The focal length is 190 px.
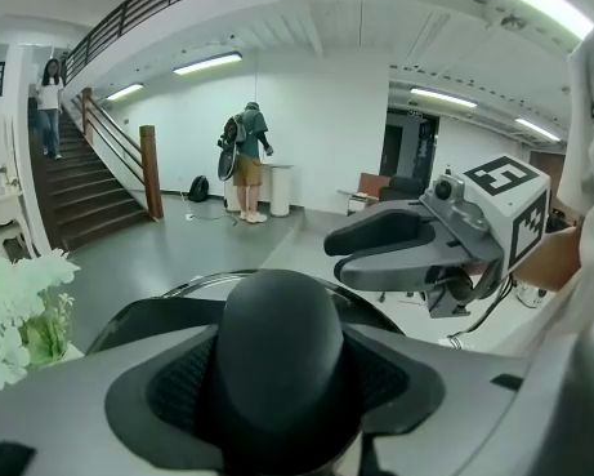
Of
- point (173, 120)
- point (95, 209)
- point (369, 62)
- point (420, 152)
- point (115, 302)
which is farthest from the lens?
point (420, 152)

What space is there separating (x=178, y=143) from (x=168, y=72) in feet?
4.951

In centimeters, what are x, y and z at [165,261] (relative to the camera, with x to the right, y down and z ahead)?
(-120.8, 22.5, 156.4)

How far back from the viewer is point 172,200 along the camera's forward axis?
316.5 cm

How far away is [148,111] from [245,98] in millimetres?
2401

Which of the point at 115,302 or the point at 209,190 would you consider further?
the point at 209,190

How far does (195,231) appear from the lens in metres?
2.161

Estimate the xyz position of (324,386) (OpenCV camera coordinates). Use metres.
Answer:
(0.014, 0.068, 0.078)

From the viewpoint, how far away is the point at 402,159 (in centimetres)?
550.0

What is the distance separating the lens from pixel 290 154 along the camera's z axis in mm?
2885

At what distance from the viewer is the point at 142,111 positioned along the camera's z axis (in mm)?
3043

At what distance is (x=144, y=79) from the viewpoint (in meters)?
2.585

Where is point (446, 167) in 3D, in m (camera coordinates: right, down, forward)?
(3.935, -1.796, 4.318)

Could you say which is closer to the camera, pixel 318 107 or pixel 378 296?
pixel 378 296

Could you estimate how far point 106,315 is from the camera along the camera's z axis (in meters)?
0.926

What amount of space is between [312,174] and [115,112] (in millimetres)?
5277

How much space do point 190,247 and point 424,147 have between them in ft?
20.212

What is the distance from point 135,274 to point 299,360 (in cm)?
187.8

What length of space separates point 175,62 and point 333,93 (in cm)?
278.6

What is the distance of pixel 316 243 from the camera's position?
272.4 centimetres

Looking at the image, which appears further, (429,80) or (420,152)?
(420,152)

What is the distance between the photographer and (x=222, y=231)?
2.229 metres

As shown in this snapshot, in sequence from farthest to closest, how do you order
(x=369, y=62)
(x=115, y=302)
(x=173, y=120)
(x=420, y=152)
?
(x=420, y=152), (x=173, y=120), (x=369, y=62), (x=115, y=302)
